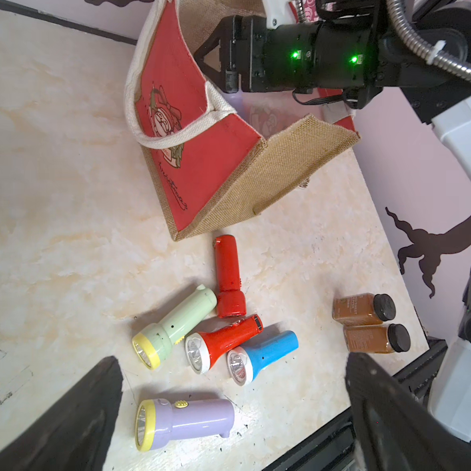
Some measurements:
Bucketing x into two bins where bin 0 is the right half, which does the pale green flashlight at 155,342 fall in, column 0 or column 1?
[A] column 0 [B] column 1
[B]
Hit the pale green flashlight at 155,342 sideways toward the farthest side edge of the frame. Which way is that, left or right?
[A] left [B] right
[B]
